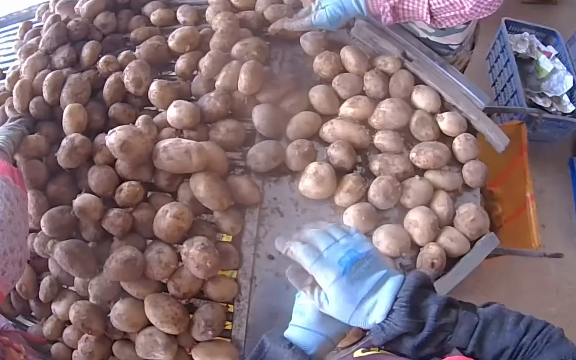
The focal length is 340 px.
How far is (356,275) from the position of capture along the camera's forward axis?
32.7cm

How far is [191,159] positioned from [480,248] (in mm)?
498

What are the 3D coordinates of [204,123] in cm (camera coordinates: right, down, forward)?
(-14.9, -10.0, 58.9)

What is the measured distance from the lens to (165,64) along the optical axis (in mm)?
658

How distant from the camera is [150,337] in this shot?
465 millimetres

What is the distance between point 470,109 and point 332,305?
0.473 meters

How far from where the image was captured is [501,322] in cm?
28.0

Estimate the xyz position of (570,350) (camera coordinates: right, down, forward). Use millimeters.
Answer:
(278, 175, 219)

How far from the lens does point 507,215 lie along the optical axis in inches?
31.92

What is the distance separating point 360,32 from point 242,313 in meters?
0.595

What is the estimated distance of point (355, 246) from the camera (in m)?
0.352

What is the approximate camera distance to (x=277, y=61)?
2.204 ft

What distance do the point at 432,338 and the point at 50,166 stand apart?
26.54 inches

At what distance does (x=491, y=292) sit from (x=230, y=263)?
1.111 metres

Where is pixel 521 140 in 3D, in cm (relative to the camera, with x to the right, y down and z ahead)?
(53.4, -8.8, 64.4)

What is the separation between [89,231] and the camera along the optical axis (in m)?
0.517

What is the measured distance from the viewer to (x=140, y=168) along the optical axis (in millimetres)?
546
